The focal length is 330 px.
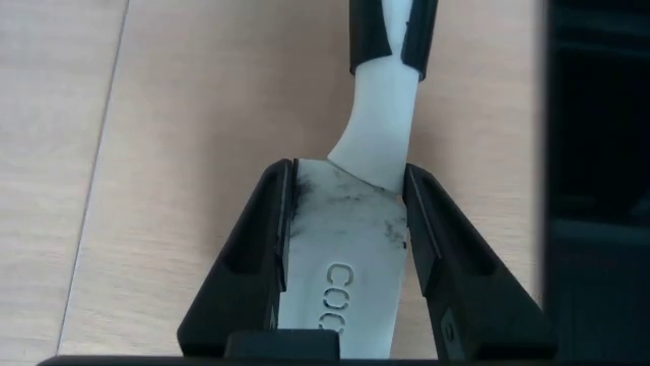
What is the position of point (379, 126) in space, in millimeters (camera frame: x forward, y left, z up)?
(122, -20, 21)

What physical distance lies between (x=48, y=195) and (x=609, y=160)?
0.264 meters

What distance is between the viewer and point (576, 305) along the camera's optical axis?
0.484ft

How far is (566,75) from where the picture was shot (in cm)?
16.5

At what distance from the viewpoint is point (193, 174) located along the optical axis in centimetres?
15.4

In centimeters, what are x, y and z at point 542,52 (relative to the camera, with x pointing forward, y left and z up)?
(16.7, -11.1, 6.6)

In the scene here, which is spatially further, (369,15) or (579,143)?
(579,143)

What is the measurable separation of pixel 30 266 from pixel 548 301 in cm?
23.0

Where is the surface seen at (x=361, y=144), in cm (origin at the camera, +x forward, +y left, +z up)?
(12.3, -1.4, 1.4)

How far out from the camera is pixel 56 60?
0.530ft

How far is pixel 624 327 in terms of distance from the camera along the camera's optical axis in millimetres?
146

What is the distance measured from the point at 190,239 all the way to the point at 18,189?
8.3 centimetres

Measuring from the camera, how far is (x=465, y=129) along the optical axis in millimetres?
160

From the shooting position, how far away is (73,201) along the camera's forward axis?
5.90 inches

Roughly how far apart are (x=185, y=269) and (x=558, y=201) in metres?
0.174

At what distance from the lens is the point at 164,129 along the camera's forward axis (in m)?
0.157

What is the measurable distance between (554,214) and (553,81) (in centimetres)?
6.6

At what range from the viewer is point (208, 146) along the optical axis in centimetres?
15.6

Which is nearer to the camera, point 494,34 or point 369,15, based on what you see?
point 369,15

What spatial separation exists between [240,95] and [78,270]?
10.7 cm
